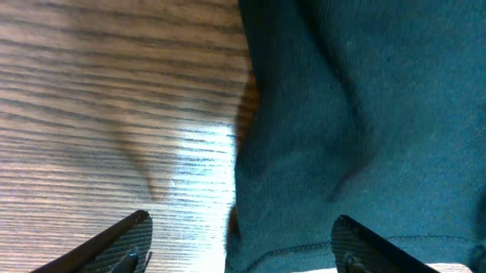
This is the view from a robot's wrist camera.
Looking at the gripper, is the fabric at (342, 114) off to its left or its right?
right
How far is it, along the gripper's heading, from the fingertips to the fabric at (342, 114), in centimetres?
0.7
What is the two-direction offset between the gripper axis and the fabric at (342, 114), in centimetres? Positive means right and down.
[3.4, -4.3]
